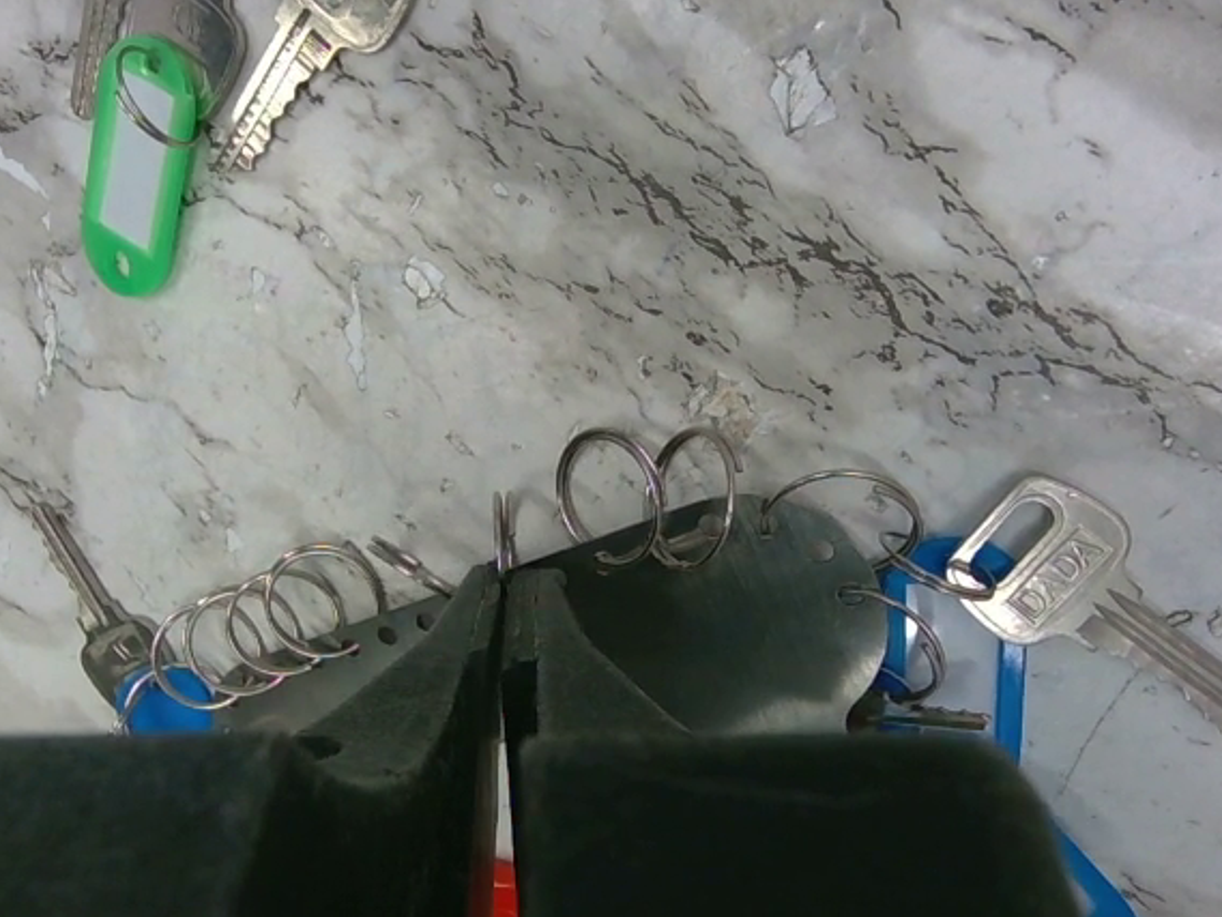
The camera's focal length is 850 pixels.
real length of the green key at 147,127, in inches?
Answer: 1.9
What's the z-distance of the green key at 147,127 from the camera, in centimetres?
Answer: 15.4
